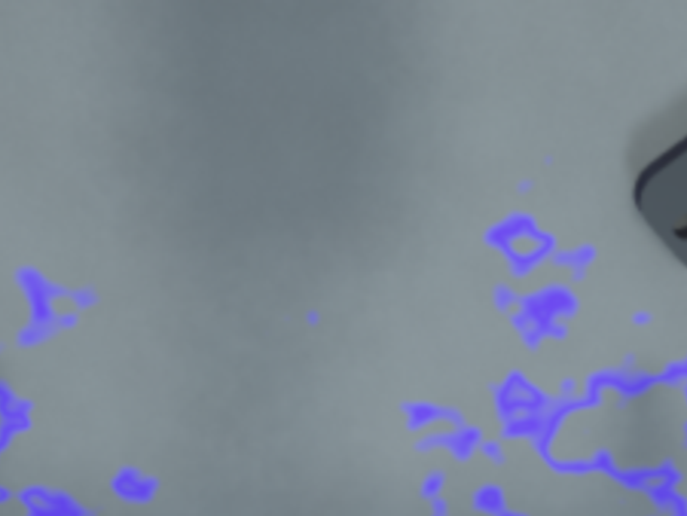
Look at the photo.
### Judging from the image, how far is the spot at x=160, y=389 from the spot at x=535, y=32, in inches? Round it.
approximately 3 in

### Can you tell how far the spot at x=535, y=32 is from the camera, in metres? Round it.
approximately 0.12 m

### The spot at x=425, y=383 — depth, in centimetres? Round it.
approximately 15 cm

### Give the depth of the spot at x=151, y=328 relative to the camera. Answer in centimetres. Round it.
approximately 14 cm

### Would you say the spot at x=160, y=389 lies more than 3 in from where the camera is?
yep

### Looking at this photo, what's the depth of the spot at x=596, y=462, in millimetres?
approximately 155 mm

